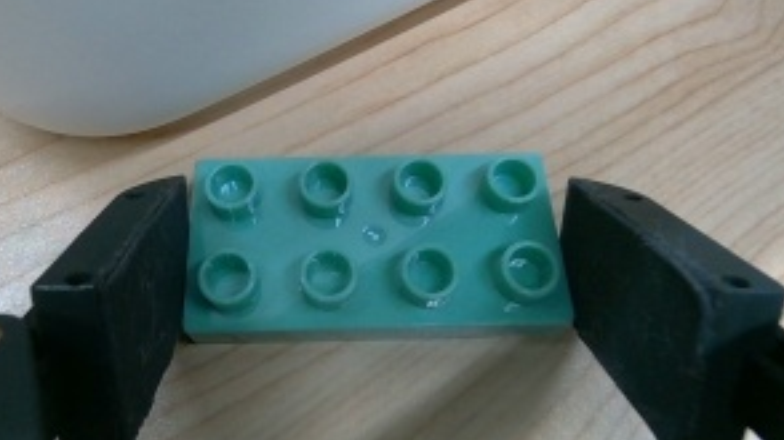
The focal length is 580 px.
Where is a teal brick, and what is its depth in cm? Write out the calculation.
Location: (358, 246)
Edges: (189, 250), (557, 245)
Size in pixels = √((557 - 189)² + (250 - 245)²) = 368 px
Actual size ≈ 5.7 cm
Depth = focal length × actual size / size in pixels = 580 × 5.7 / 368 = 9.0 cm
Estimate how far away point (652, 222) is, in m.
0.08
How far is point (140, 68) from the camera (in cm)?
9.1
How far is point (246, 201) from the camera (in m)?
0.09
